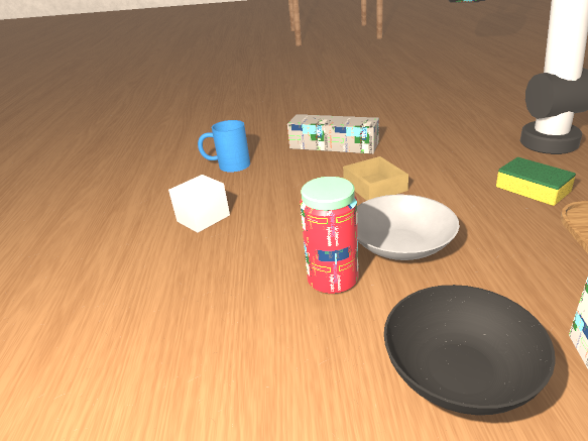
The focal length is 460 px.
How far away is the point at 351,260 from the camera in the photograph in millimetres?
623

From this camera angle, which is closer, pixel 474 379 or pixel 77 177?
pixel 474 379

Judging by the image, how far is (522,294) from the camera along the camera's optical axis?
0.61 meters

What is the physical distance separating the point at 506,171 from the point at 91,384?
750 millimetres

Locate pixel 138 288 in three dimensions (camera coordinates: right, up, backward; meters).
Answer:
(-0.232, -0.102, -0.702)

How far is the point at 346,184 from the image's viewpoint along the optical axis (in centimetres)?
59.9

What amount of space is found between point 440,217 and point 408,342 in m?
0.27

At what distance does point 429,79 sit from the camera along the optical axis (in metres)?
1.51

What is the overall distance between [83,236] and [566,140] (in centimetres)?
97.6

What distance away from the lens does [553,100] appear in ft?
2.95

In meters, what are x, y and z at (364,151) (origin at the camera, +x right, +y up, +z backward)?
(0.163, 0.157, -1.045)

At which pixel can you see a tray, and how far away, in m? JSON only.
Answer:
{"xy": [375, 174], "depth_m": 0.947}

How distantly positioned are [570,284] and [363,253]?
0.971ft

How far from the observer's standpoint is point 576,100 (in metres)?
0.91

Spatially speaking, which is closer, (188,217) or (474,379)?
(474,379)

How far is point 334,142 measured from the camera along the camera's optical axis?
3.474 feet

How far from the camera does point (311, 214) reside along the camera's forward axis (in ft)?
1.91

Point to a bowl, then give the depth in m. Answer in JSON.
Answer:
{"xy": [404, 226], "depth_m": 0.767}
